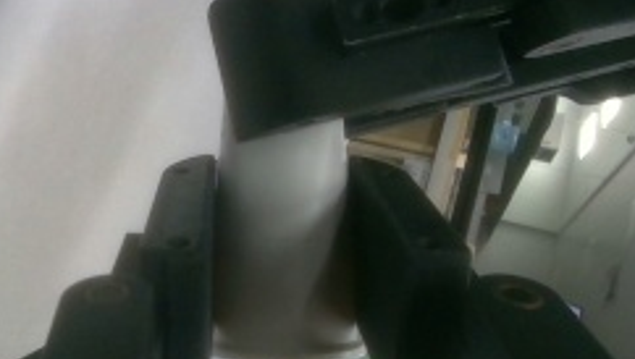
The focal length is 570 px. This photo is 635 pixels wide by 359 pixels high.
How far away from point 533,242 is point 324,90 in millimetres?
4215

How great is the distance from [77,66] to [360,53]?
3.91 inches

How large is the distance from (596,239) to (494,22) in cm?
423.0

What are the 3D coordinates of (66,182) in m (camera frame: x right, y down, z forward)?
(-0.073, 0.001, 0.157)

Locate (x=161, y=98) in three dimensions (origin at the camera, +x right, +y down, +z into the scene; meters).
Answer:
(-0.056, -0.029, 0.199)

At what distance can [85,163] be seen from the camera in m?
0.16

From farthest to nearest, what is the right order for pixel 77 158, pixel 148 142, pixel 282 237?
pixel 148 142 → pixel 77 158 → pixel 282 237

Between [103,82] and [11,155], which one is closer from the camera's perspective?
[11,155]

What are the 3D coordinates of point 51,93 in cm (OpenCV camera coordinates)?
(-7.0, -2.3, 14.2)

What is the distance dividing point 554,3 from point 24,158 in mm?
123

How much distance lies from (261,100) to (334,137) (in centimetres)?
1.2

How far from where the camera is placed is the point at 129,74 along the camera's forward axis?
176 millimetres

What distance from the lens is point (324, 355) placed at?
0.269ft

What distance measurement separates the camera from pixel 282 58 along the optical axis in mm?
83

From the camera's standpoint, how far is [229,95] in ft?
0.27

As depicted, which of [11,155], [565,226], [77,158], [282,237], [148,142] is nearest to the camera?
[282,237]

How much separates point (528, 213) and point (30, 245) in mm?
4151

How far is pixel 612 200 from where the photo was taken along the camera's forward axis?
3.90 meters

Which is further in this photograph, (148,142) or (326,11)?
(148,142)

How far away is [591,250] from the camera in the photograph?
3934 millimetres

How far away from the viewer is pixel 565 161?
3978 millimetres

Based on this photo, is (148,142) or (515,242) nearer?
(148,142)

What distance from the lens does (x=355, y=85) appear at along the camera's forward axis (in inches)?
3.29
